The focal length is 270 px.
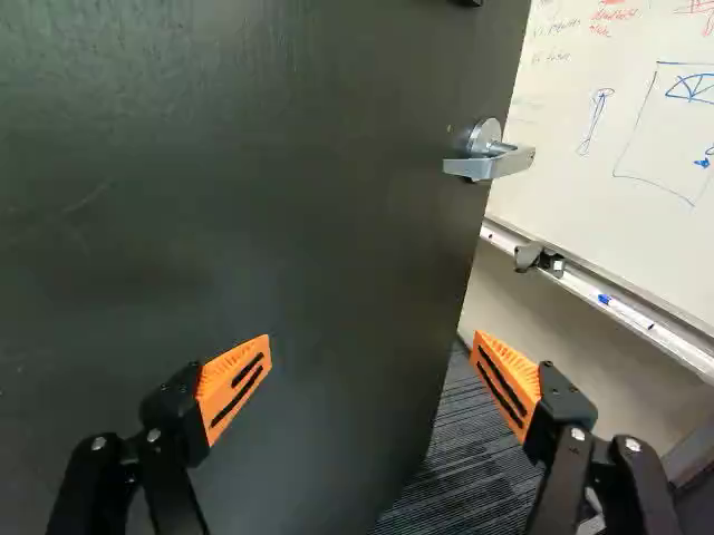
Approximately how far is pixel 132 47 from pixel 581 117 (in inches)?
33.56

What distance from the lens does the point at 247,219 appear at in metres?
0.192

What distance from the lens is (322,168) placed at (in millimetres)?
213

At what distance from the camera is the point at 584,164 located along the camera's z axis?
2.096ft

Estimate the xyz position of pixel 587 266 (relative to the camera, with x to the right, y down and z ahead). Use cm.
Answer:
(54.9, -3.1, 65.5)

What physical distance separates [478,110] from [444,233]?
149 mm

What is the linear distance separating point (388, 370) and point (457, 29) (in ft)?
1.413

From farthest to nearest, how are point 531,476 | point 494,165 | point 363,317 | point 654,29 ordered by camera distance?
1. point 531,476
2. point 654,29
3. point 363,317
4. point 494,165

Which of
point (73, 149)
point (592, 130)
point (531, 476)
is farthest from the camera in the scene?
point (531, 476)

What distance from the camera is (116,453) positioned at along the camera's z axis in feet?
0.322

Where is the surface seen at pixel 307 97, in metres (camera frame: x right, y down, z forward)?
(-0.041, -0.126, 0.184)

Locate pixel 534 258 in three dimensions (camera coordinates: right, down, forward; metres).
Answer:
(0.459, -0.058, 0.724)

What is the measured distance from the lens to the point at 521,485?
0.869 m

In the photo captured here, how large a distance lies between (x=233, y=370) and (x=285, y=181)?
0.441 ft

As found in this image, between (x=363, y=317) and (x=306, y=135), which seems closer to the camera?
(x=306, y=135)

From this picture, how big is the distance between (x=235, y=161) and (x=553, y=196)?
2.735 feet

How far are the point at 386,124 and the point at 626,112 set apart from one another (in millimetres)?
640

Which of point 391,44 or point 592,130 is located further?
point 592,130

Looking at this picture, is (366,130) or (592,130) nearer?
(366,130)

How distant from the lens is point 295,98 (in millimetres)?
180

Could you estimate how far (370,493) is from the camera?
643 millimetres

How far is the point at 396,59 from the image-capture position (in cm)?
21.3

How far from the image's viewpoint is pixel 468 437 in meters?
1.007
